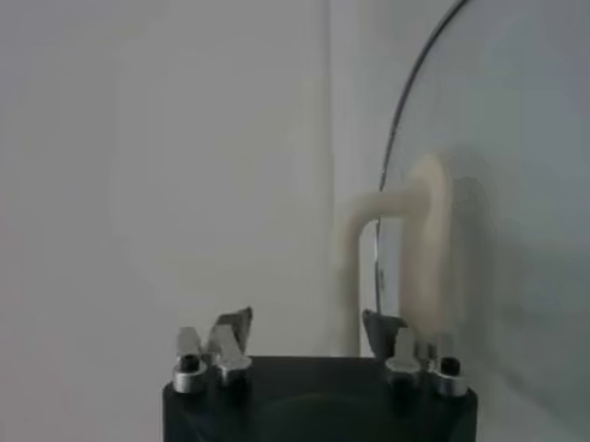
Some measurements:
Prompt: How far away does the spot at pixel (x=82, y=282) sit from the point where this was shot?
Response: Approx. 55.5cm

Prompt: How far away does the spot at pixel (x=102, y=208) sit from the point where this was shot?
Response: Approx. 54.6cm

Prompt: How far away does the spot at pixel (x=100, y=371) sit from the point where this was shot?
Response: Approx. 56.9cm

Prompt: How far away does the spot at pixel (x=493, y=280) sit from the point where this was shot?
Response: Approx. 18.3cm

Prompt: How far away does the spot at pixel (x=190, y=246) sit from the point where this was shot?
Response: Approx. 55.6cm

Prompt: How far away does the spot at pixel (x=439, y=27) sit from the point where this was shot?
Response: Approx. 21.6cm

